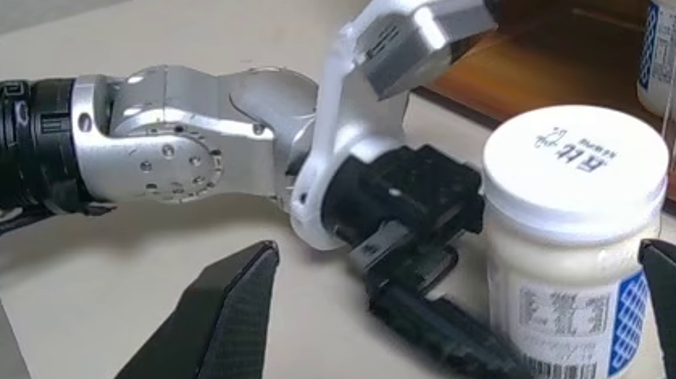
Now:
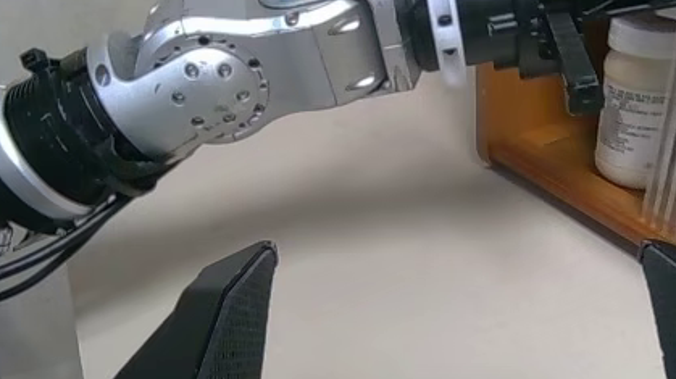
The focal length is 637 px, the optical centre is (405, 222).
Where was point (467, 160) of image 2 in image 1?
hidden
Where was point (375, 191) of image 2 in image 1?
hidden
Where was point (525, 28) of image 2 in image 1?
moved
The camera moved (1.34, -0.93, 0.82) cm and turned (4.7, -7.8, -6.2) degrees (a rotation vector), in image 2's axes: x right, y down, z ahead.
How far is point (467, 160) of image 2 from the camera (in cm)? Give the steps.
Match in image 1: hidden, so can't triangulate
Depth ≈ 42.1 cm
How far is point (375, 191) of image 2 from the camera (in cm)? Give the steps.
Match in image 1: hidden, so can't triangulate
Depth ≈ 39.6 cm
